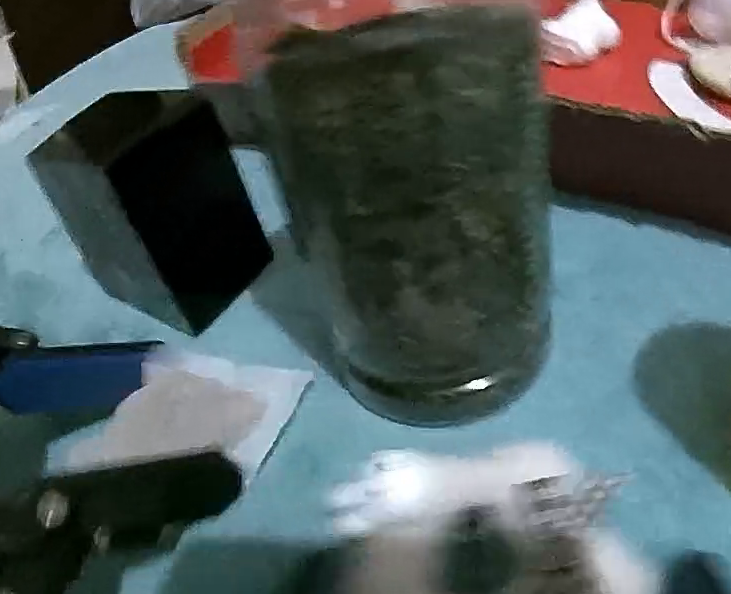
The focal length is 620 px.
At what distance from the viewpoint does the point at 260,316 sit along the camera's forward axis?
0.19 metres

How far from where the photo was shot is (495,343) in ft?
0.43

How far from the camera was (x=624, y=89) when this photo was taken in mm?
250

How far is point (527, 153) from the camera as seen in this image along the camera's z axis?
0.11m

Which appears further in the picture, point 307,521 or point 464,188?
point 307,521

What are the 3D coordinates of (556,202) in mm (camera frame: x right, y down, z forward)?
(63, -33, 199)

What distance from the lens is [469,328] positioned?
0.412 feet

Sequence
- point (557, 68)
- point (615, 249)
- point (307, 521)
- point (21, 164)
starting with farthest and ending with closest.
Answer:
point (21, 164)
point (557, 68)
point (615, 249)
point (307, 521)

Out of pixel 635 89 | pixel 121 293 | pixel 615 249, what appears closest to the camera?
pixel 615 249

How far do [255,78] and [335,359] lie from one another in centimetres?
8.6

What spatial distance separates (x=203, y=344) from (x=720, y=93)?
0.760ft

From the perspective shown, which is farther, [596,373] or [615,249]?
[615,249]

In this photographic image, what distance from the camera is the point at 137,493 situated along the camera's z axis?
125mm

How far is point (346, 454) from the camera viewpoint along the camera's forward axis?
144mm

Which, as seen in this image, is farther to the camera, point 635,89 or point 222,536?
point 635,89

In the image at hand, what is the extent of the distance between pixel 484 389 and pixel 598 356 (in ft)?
0.11

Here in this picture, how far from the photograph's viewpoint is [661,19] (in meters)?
0.33

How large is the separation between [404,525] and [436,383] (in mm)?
32

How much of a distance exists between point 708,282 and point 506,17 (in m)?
0.11

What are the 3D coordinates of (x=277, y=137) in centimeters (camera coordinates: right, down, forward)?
(-1.6, -2.9, 10.8)

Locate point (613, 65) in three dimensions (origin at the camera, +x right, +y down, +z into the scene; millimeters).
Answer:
(115, -119, 273)

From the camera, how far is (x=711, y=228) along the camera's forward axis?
172 millimetres

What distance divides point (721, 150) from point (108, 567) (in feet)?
0.63
